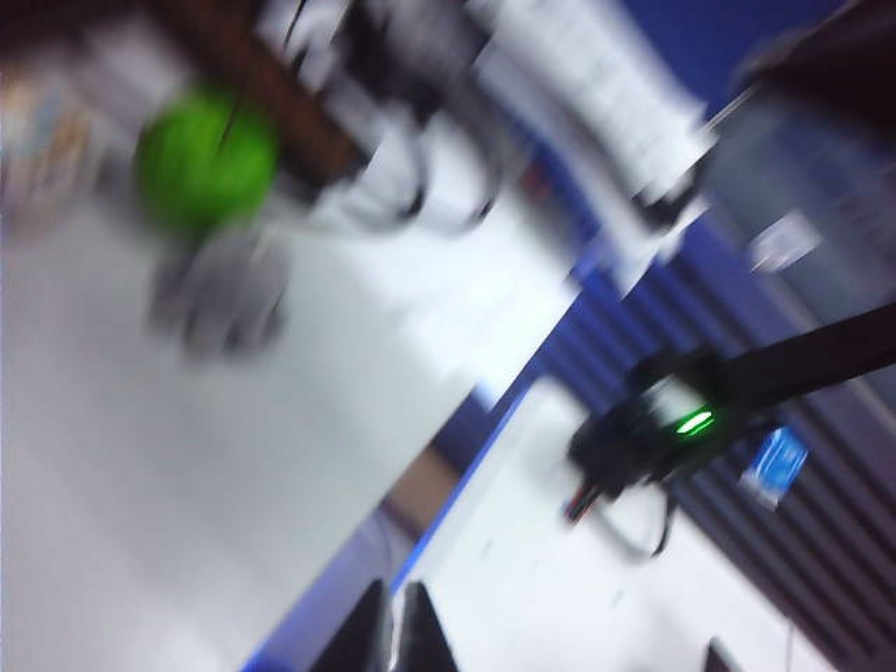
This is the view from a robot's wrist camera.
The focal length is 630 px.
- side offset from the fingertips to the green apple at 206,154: Left 146 millimetres
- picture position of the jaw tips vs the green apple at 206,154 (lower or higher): Lower
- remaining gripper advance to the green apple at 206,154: 323 millimetres
